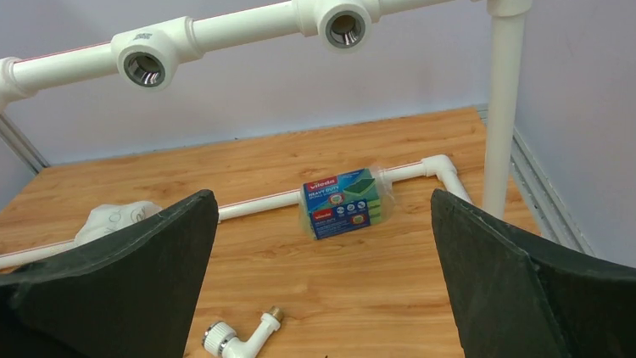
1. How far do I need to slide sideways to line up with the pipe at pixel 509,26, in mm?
155 millimetres to the right
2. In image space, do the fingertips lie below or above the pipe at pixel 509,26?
below
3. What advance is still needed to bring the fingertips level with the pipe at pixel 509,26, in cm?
18.6 centimetres
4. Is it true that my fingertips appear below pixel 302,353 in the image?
no
